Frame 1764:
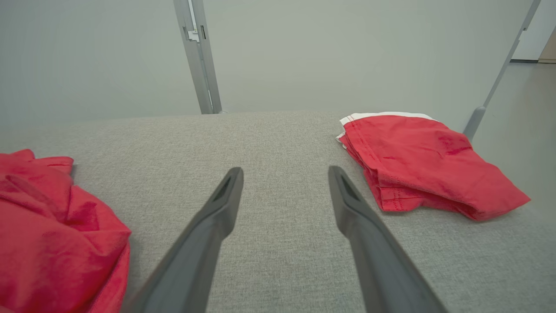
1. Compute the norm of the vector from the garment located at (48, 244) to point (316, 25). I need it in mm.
~692 millimeters
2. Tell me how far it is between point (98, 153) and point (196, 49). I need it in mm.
~450 millimeters
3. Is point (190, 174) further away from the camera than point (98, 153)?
No
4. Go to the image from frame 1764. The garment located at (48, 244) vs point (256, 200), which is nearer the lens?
The garment located at (48, 244)
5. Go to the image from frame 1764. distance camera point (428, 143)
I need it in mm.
~254 millimeters
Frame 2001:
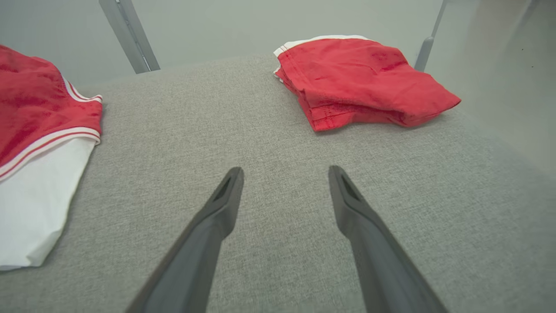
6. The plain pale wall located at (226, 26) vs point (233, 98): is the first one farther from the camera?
Yes
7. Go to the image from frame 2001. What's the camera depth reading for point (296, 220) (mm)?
~155 millimeters
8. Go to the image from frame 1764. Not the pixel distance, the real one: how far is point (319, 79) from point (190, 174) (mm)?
~569 millimeters
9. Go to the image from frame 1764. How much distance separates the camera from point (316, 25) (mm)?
~607 millimeters
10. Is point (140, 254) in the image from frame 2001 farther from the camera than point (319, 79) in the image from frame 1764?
No
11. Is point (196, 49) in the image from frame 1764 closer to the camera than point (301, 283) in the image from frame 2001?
No
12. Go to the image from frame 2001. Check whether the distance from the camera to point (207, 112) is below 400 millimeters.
Yes
